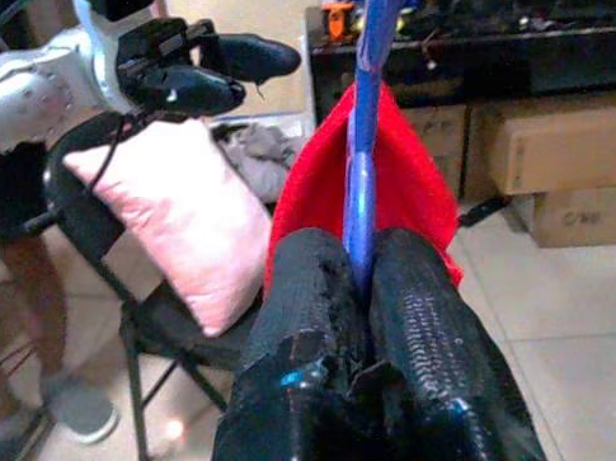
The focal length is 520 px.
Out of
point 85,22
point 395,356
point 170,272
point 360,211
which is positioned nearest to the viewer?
point 395,356

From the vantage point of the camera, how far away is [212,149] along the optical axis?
0.916 meters

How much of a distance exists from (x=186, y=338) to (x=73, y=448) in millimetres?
496

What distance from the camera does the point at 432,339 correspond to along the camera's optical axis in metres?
0.064

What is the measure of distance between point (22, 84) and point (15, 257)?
89.8 cm

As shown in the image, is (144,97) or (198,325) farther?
(198,325)

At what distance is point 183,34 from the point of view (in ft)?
1.118

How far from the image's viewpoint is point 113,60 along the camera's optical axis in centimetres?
32.9

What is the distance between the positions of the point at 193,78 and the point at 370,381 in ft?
0.896

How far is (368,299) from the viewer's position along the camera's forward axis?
80mm

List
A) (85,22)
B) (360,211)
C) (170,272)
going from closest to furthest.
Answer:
(360,211), (85,22), (170,272)

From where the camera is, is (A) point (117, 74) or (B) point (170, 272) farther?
(B) point (170, 272)

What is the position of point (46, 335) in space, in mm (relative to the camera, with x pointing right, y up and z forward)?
(-604, -242, 1202)

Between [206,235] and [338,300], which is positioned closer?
[338,300]

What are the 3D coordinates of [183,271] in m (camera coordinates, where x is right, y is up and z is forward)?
(-0.209, -0.067, 0.866)

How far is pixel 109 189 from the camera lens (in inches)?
32.25

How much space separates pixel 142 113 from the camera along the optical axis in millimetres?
341

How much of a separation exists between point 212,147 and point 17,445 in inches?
31.64

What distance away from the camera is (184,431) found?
1.146 meters

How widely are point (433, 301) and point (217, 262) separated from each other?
83.1 cm

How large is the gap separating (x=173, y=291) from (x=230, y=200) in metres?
0.220

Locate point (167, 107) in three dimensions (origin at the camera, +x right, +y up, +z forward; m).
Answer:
(-0.088, 0.077, 0.317)

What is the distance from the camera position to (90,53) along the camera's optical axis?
343mm
